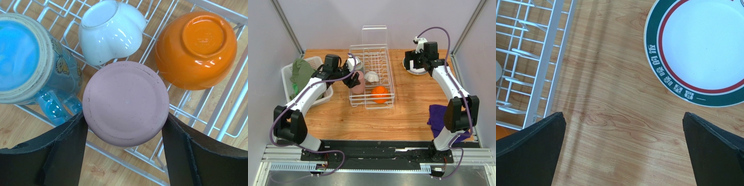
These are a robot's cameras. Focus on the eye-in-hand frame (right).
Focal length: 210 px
the green-rimmed plate at <715, 42> horizontal offset from tool tip - 14.1 centimeters right
the green-rimmed plate at <715, 42> camera depth - 31.7 centimeters
